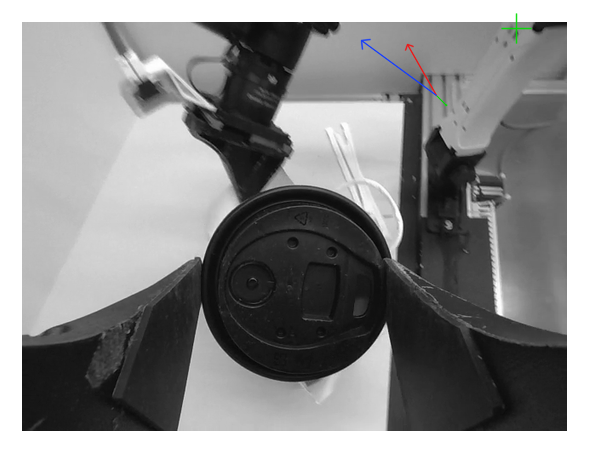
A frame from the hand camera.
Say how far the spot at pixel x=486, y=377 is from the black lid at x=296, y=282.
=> About 8.2 cm
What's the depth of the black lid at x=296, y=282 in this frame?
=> About 14.0 cm
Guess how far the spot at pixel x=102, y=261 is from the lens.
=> About 70.7 cm
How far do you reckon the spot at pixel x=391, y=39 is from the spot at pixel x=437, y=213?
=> About 40.0 cm
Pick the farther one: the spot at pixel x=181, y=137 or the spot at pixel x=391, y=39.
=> The spot at pixel x=181, y=137
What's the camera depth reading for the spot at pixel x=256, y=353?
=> About 13.7 cm
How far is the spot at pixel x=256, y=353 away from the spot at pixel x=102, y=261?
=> About 69.7 cm
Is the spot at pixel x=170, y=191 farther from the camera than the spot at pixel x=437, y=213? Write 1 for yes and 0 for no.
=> 1
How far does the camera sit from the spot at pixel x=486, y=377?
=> About 6.9 cm
